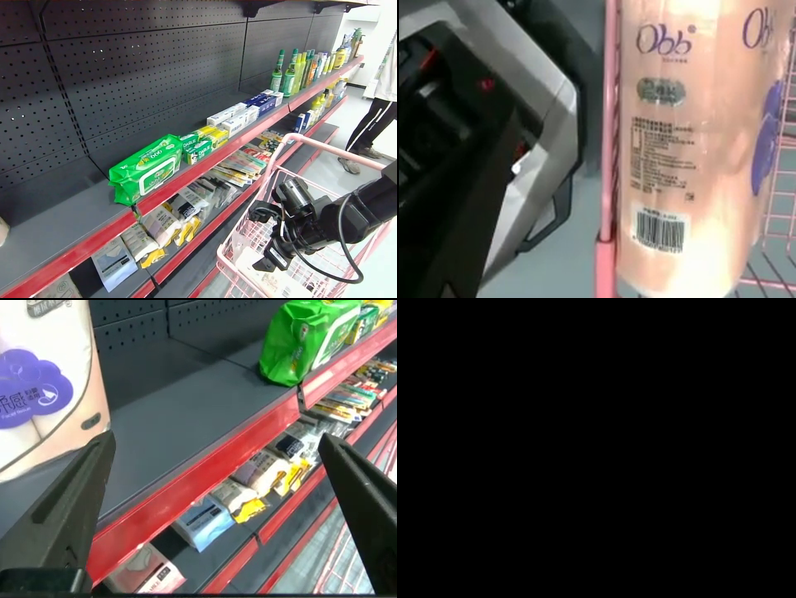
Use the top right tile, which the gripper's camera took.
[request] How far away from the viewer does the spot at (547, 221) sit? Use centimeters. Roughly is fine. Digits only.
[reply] 92
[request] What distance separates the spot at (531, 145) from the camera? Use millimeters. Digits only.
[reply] 805
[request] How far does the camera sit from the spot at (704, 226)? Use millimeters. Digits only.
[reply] 230
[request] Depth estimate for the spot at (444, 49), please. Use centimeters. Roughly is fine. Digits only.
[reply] 78
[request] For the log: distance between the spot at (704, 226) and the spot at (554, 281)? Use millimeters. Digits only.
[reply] 881
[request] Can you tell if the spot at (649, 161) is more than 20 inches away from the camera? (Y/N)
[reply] N.
